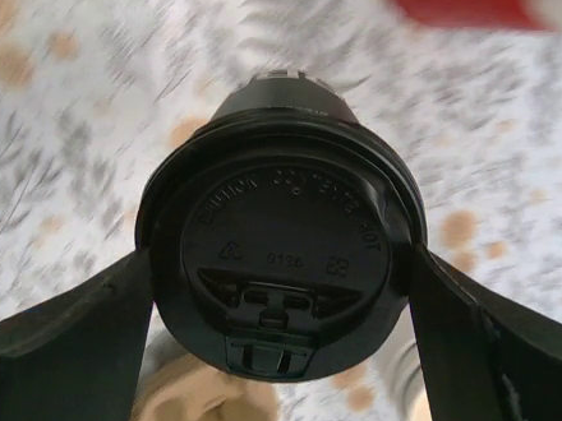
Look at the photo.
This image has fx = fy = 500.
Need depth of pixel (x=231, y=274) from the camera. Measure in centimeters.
14.6 centimeters from the camera.
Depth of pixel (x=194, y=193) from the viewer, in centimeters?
Looks like 13.6 centimeters.
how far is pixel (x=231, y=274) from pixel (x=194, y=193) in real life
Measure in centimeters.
It's about 2.7 centimeters.
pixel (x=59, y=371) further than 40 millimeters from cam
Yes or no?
yes
